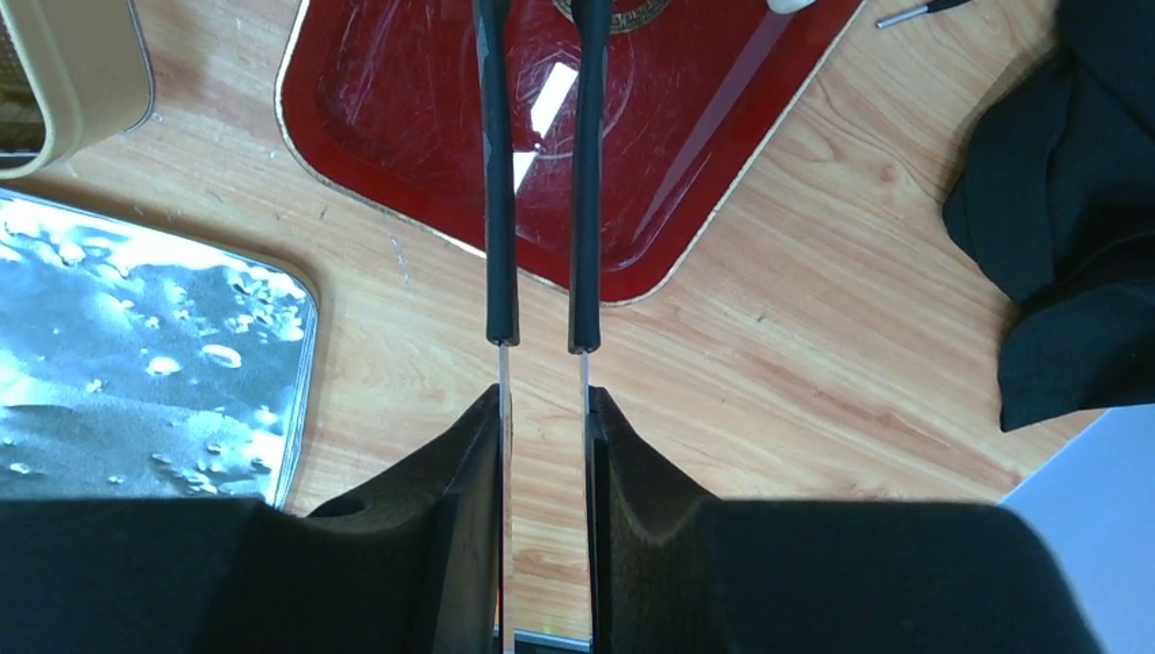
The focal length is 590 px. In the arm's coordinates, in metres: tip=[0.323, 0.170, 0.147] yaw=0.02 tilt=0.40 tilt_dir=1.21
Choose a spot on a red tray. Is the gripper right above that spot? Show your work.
Red tray: at (379, 101)
Going straight down, the gripper lands at: (516, 234)
Error right in the picture ≈ -0.049 m
Error up in the picture ≈ 0.056 m
Picture right, in the arm's axes = (cos(yaw), sin(yaw)) = (cos(0.02), sin(0.02)) = (1.000, 0.020)
Picture up, in the arm's axes = (-sin(yaw), cos(yaw)) = (-0.020, 1.000)
Move = error right * picture right + error up * picture up = -0.049 * (1.000, 0.020) + 0.056 * (-0.020, 1.000) = (-0.050, 0.055) m
Target = tip + move = (0.323, 0.170) + (-0.050, 0.055) = (0.273, 0.225) m
Distance to move = sqrt((-0.050)^2 + 0.055^2) = 0.074 m
Lined up (within 0.02 m)? 0.074 >= 0.02, so no
